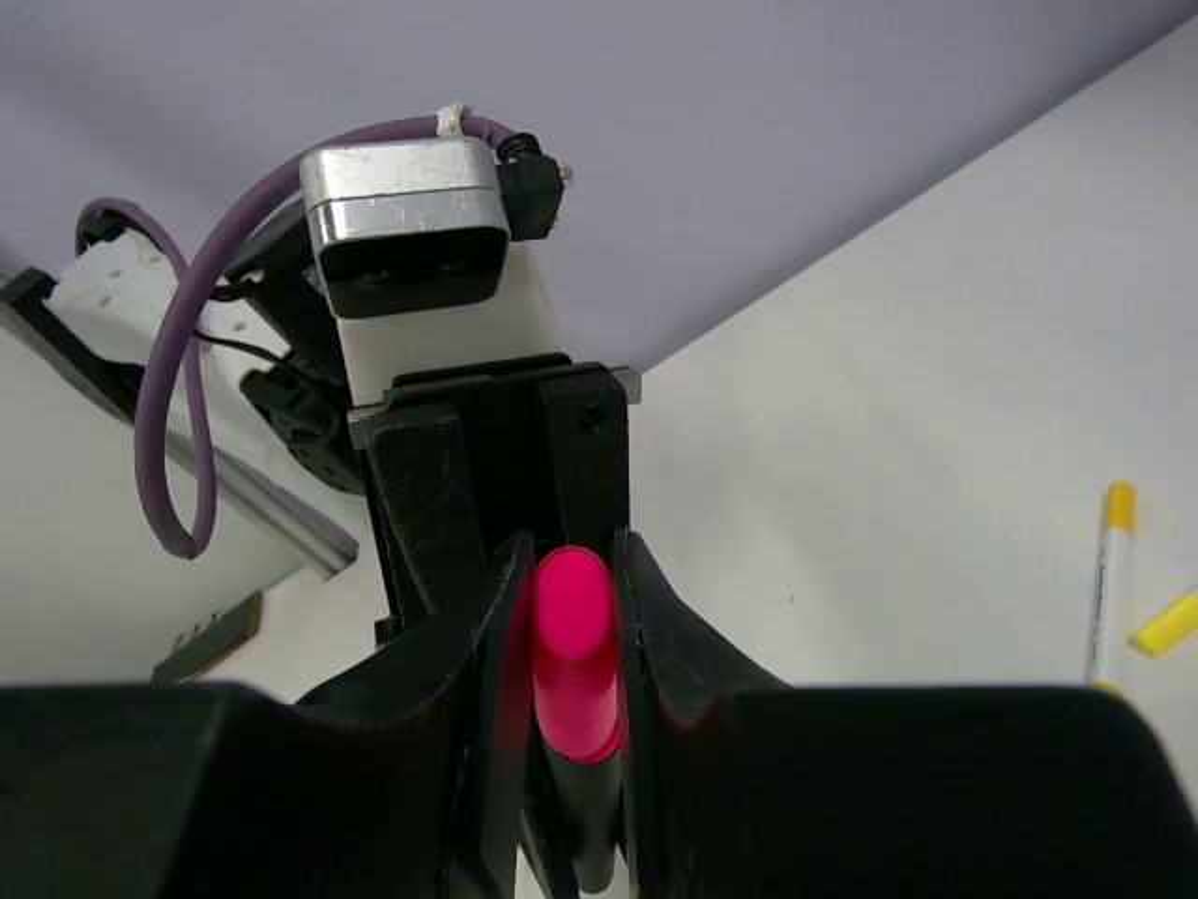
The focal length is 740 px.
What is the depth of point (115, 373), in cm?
44.4
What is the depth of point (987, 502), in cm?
42.7
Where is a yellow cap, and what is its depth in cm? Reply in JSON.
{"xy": [1120, 497], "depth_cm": 37.7}
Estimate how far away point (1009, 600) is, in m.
0.380
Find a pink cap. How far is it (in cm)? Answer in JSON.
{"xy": [575, 654], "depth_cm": 12.2}
